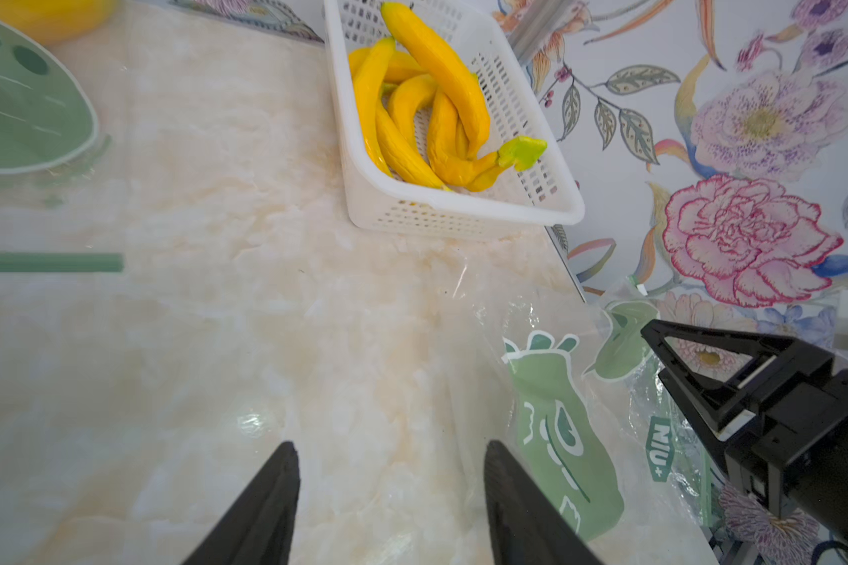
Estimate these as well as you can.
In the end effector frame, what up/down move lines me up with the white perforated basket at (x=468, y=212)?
0.005 metres up
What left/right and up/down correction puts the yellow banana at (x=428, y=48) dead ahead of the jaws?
0.042 metres to the right and 0.128 metres up
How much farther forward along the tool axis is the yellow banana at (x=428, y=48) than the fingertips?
0.387 metres
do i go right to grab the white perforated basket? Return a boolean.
true
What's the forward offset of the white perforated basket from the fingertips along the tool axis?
0.201 metres
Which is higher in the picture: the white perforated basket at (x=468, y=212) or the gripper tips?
the white perforated basket at (x=468, y=212)
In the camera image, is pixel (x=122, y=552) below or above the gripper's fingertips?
below
